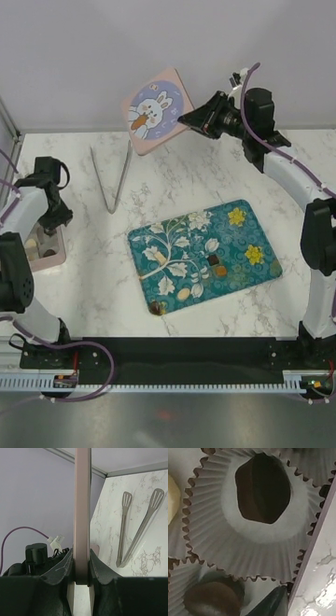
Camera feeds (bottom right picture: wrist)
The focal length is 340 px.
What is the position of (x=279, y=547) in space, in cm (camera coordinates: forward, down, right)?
(18.7, 0.9, 1.5)

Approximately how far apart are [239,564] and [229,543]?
1.3 cm

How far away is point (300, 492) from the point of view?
177 mm

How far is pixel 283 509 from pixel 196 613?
8.2 centimetres

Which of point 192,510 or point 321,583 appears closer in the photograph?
point 192,510

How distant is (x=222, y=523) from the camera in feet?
0.600

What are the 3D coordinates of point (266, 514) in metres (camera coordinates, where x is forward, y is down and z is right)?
(0.162, -0.008, 0.007)

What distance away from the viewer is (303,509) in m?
0.180

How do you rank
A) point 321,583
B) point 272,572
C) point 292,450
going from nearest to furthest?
point 292,450
point 272,572
point 321,583

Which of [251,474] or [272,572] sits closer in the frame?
[251,474]

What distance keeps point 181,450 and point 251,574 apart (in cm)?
7.5

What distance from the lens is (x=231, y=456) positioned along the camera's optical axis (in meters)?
0.165

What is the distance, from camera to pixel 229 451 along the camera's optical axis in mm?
162

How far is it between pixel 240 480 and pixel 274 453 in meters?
0.020

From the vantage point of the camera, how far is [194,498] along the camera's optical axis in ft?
0.552

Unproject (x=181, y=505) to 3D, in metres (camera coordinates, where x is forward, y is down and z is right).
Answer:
(0.190, -0.014, -0.036)

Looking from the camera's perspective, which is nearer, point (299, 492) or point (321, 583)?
point (299, 492)

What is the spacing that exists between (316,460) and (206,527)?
6.5 cm

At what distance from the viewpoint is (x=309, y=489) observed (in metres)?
0.172

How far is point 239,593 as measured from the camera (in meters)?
0.201

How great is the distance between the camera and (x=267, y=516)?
0.163m

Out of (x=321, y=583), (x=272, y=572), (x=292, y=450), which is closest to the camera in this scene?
(x=292, y=450)
